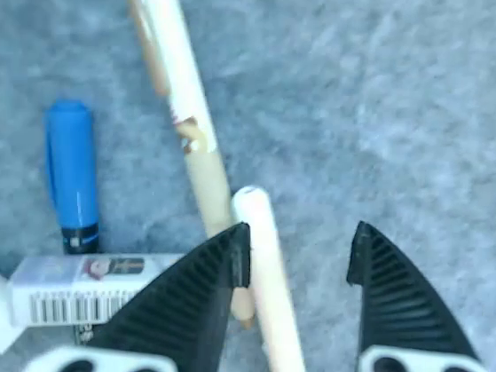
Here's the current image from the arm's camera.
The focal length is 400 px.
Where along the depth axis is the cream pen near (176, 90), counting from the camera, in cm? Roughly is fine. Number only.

11

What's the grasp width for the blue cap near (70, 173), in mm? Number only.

15

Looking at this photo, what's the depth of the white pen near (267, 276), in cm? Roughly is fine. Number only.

13

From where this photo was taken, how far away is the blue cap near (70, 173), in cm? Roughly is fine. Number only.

12

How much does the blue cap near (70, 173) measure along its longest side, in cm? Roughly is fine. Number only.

4

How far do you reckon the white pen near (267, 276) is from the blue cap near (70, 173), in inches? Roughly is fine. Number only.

3

